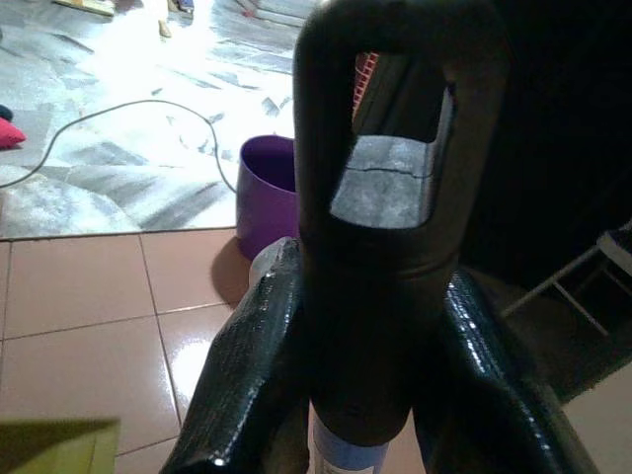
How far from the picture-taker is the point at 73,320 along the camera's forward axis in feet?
2.827

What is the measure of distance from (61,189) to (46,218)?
0.431 feet

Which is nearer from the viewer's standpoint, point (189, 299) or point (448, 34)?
point (448, 34)

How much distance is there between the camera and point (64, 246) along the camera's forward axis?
99.0 centimetres

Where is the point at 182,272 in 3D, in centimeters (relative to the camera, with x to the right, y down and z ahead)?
(-34.8, 9.7, 104.3)

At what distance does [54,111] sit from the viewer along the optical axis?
4.578 feet

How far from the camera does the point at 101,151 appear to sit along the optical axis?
131.3 centimetres

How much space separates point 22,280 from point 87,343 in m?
0.218

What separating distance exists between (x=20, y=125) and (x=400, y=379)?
62.49 inches

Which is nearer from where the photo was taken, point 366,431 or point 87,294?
point 366,431

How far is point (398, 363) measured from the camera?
0.215ft

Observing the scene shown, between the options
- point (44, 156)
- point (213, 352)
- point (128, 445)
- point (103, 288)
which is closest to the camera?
point (213, 352)

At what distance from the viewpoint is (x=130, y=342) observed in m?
0.866

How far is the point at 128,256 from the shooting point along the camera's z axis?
40.40 inches

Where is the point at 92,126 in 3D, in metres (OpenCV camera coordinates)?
(-0.776, -0.370, 1.394)

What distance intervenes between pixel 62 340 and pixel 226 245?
1.521ft

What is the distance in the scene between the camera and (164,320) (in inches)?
36.35

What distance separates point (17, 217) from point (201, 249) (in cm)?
45.1

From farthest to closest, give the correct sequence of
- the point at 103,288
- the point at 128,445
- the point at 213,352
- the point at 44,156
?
the point at 44,156 > the point at 103,288 > the point at 128,445 > the point at 213,352

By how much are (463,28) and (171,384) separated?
0.897 meters

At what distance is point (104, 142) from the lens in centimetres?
135.3

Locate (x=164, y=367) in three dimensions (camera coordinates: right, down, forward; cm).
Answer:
(-32.0, 27.9, 84.9)
